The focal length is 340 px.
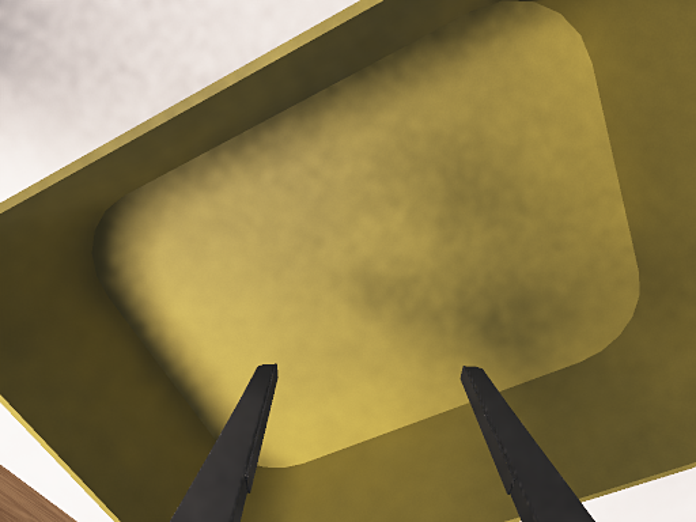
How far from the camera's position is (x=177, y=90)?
16.5 cm

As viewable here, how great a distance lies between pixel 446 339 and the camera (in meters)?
0.203

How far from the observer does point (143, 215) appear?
0.181 metres

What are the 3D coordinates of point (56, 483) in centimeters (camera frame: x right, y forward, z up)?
(-21.2, 24.5, -16.2)

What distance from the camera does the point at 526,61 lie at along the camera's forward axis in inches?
6.21

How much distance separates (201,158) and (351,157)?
3.01 inches

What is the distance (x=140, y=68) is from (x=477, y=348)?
0.235 m

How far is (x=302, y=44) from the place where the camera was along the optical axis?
3.70 inches

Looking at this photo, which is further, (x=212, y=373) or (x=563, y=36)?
(x=212, y=373)

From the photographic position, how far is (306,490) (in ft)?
0.698

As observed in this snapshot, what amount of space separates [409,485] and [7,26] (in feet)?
0.998

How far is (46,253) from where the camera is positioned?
0.156 m

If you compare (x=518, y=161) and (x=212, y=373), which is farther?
(x=212, y=373)

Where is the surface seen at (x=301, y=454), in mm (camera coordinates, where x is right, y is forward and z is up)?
(-32, 231, -133)

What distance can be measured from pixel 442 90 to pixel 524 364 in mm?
166

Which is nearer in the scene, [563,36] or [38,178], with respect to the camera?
[563,36]

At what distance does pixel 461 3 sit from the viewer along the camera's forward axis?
0.131m
